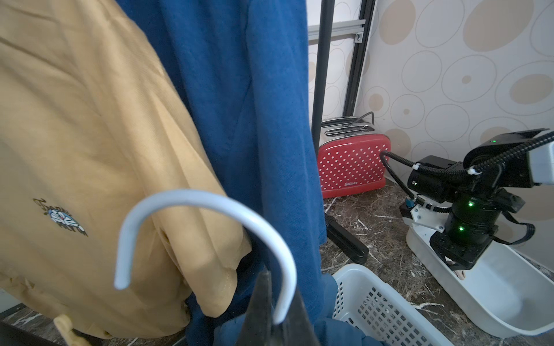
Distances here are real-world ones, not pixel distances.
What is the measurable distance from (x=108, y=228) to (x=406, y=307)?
0.417 m

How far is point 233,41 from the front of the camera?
0.386ft

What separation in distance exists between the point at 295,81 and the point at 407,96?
693 millimetres

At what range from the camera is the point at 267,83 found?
0.338 feet

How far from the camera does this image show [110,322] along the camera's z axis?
32.6 centimetres

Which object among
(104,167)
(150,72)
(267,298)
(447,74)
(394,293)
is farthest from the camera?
(447,74)

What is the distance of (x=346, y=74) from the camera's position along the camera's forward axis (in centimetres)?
72.9

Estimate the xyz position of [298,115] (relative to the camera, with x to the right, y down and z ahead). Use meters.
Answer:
(0.014, -0.031, 0.113)

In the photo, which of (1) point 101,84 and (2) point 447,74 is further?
(2) point 447,74

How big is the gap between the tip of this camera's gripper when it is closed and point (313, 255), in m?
0.065

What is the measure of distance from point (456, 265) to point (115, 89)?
0.559m

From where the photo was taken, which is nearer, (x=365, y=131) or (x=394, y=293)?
(x=394, y=293)

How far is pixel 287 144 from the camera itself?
0.377 feet

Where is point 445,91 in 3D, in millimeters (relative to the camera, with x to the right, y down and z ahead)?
(479, -213, 542)

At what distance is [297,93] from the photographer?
109 mm

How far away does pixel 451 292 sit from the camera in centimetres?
39.4

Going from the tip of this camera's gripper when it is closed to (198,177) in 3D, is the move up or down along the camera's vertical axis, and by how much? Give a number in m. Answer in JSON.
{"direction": "up", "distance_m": 0.047}

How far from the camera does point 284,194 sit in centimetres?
12.6

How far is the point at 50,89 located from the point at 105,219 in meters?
0.106

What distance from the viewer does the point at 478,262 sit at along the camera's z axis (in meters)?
0.458

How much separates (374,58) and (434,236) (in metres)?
0.571

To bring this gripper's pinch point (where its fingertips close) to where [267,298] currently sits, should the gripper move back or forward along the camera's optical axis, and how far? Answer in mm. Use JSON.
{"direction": "back", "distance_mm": 21}

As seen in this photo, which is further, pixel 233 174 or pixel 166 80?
pixel 233 174

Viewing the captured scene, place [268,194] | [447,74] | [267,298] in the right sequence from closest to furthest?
[267,298]
[268,194]
[447,74]

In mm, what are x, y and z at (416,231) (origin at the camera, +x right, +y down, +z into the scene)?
(344, 134, 470)

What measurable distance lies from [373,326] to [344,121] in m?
0.503

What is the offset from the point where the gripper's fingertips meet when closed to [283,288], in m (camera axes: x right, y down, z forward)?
(0.003, -0.009, -0.021)
